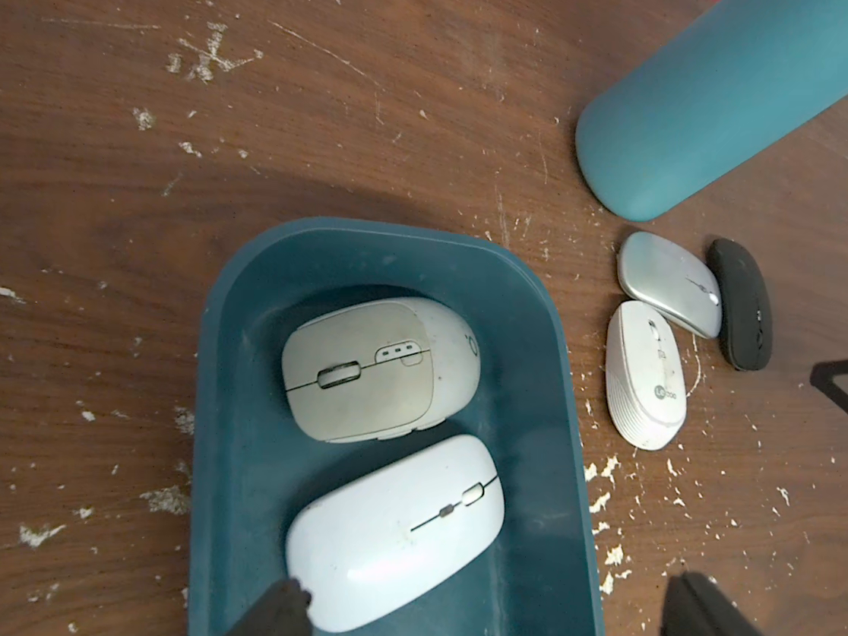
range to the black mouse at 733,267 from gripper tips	40.9 centimeters
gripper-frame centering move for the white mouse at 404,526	left: 3.3 centimeters, then down: 9.4 centimeters
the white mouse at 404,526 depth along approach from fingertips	10.1 centimeters
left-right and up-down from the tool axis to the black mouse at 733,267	right: 21.5 centimeters, then down: 7.5 centimeters
